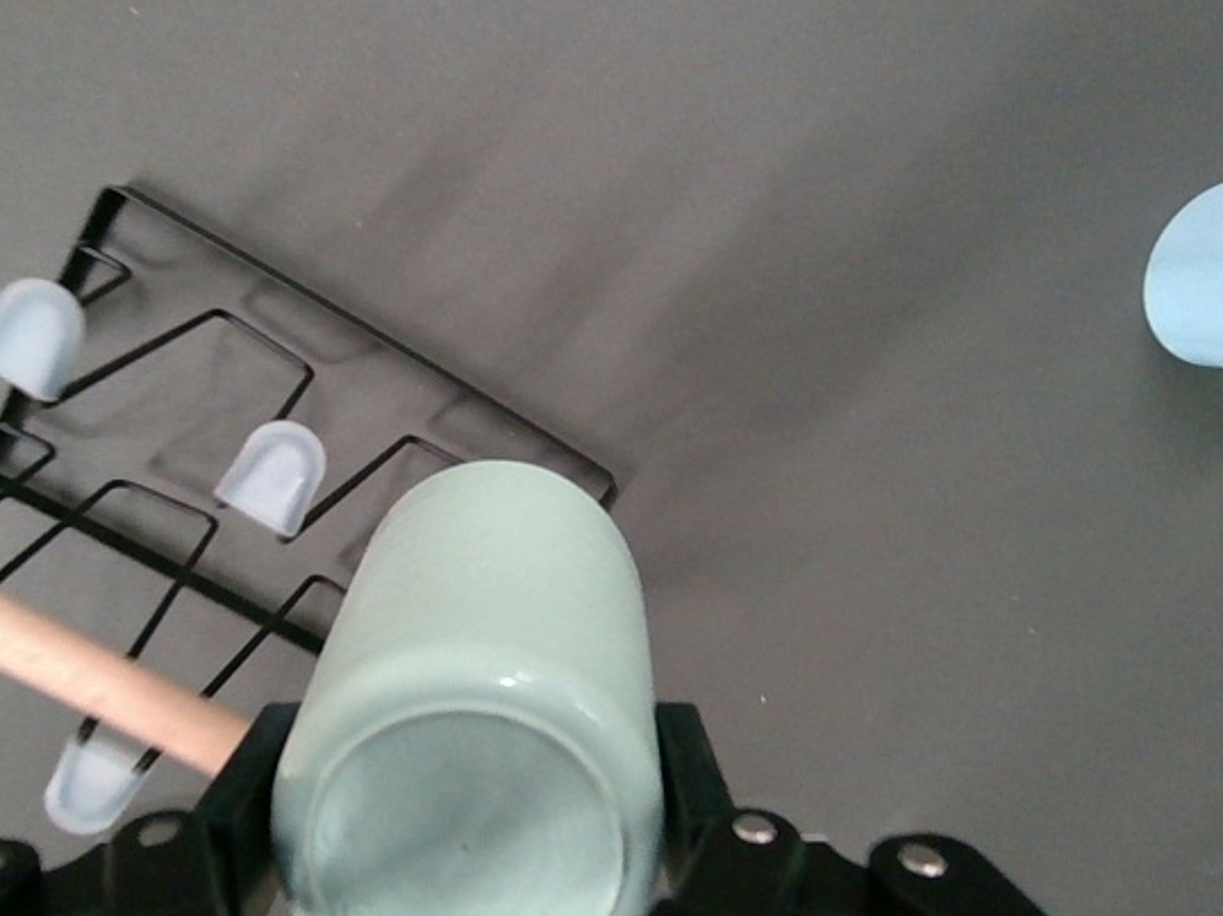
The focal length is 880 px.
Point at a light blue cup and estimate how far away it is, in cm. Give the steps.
Location: (1201, 273)
Opposite edges: (1191, 201), (1191, 364)
Size in pixels = 364 − 201 = 163 px
Physical size ≈ 6.5 cm
Depth = focal length × physical size ÷ size in pixels = 880 × 6.5 ÷ 163 = 35.1 cm
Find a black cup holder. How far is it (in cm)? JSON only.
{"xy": [344, 364], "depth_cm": 34.8}
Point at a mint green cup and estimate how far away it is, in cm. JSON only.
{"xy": [471, 719], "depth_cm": 12.0}
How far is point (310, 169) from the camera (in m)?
0.328
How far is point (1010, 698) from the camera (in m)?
0.404
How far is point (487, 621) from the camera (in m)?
0.130
